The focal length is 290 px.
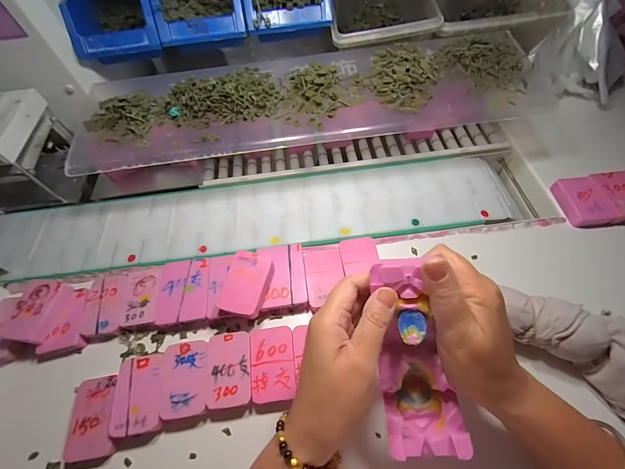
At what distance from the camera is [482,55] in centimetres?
38.8

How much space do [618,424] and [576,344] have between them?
0.295ft

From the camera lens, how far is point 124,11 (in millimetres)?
487

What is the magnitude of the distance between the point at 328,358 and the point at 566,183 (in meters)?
0.420

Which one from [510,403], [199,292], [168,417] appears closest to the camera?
[510,403]

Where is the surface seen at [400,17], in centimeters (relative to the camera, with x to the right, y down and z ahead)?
(16.6, -41.1, 55.2)

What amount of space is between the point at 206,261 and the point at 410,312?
0.848ft

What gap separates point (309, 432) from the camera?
7.51 inches

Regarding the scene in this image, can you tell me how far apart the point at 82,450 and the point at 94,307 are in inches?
5.59

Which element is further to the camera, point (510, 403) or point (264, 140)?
point (264, 140)

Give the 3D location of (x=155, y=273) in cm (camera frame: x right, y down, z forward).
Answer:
(-19.7, 4.9, 36.6)

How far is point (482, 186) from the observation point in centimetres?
41.9

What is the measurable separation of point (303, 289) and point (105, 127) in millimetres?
331

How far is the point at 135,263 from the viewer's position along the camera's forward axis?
38.9 cm

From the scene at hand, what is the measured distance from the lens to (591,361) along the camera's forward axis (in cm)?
28.6

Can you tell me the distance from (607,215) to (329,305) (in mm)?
402

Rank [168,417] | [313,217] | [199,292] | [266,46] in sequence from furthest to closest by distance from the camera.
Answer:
[266,46] > [313,217] > [199,292] > [168,417]

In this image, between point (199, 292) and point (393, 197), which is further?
point (393, 197)

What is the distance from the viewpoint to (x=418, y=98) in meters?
0.373

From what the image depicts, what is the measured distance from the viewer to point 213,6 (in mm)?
463

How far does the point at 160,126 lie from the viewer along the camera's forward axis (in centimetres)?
37.7

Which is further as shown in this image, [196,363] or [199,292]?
[199,292]

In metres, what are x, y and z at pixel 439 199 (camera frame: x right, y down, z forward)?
(0.176, -0.049, 0.406)
